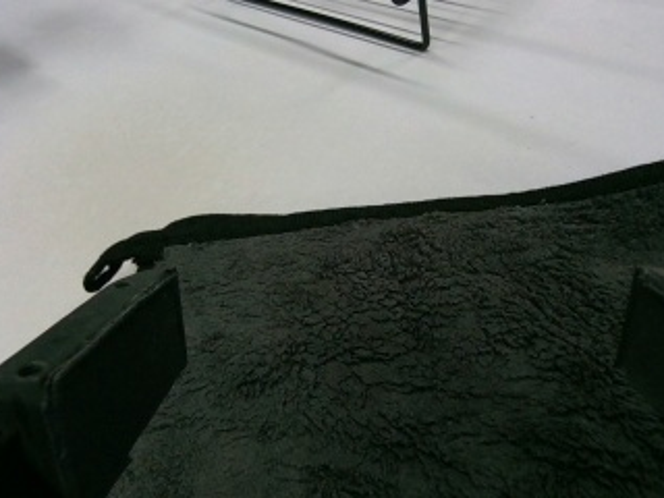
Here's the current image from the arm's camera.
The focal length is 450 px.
Q: Camera-to-spot at 461,86 range, in inches? Reply in plain English.
A: The depth is 8.8 inches.
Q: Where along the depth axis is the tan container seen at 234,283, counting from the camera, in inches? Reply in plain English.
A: I don't see the tan container anywhere in the frame.
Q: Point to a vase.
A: I can't answer that: there isn't a vase in the photo.
Q: Is the spot at 426,189 nearer to the camera than the towel seen at 438,312, or the other way round? Reply in plain English.
A: It's the towel seen at 438,312.
Q: Tell me the distance from the viewpoint to the spot at 69,194. I need it in inches. Reply in plain English.
A: It's 9.9 inches away.
